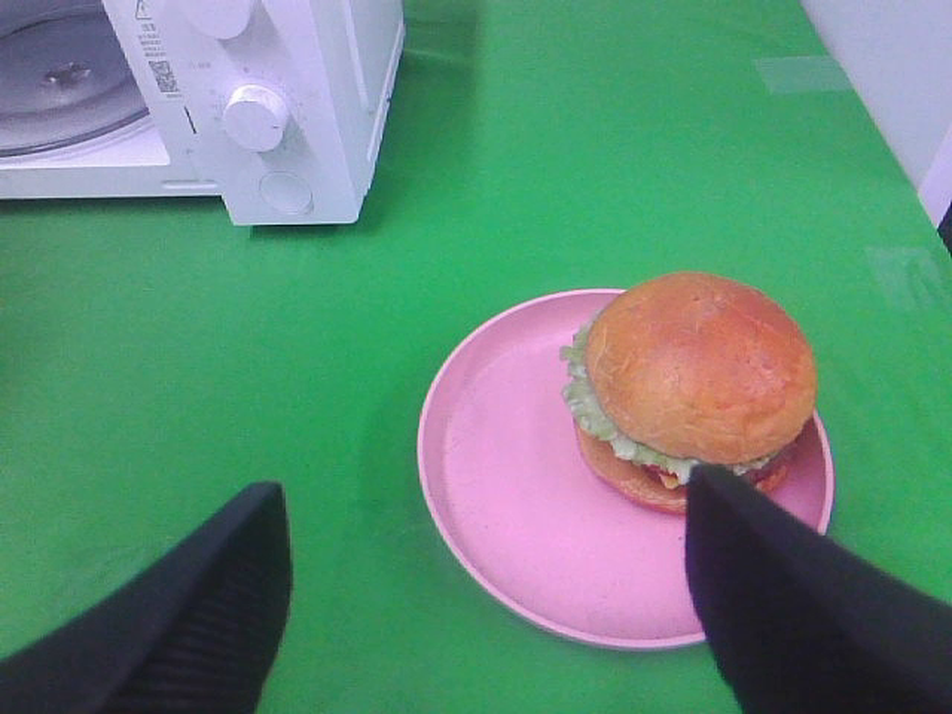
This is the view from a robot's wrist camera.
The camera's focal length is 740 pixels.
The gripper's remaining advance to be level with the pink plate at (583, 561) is 20 cm.
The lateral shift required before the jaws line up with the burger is 10 cm right.
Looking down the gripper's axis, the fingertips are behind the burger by 20 cm.
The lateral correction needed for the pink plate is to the right.
